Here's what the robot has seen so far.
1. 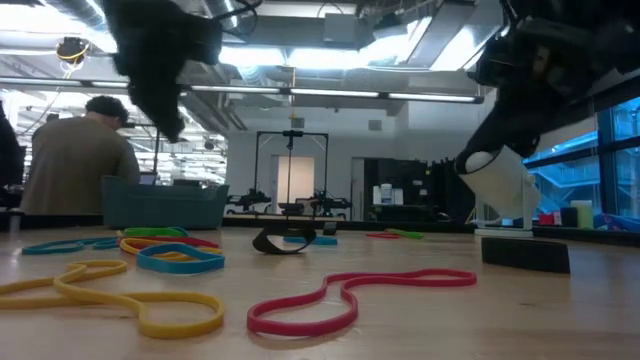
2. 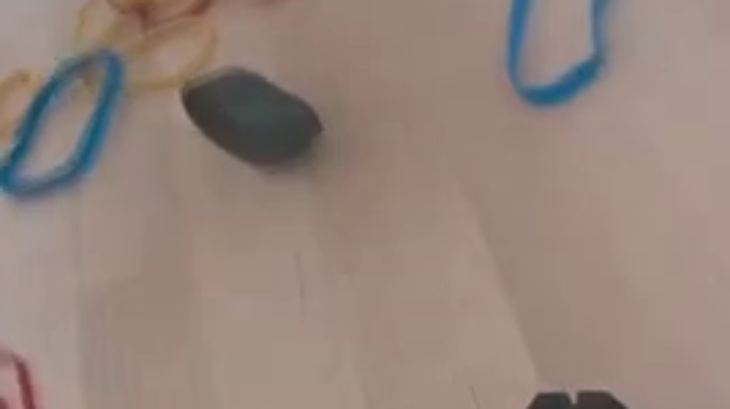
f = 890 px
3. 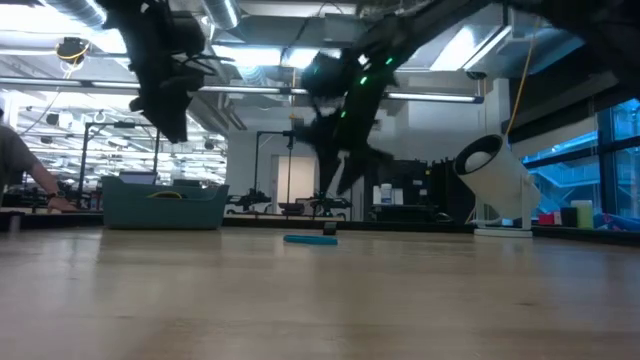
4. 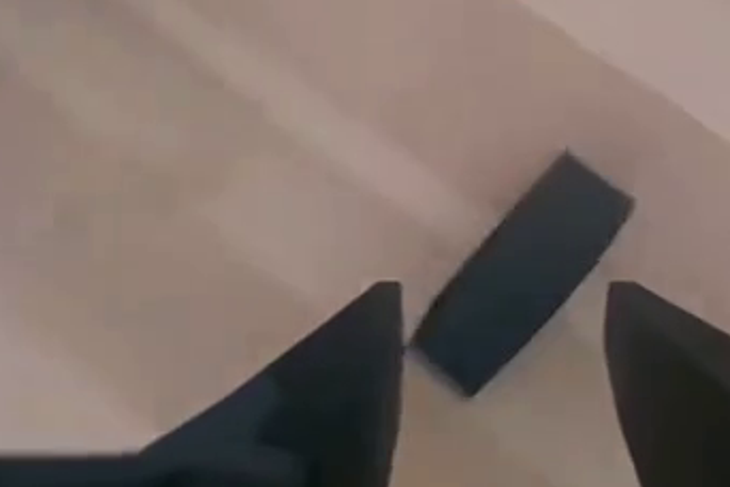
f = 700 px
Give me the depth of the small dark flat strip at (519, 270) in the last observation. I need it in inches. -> 6 inches
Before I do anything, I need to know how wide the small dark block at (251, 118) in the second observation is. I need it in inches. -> 1 inch
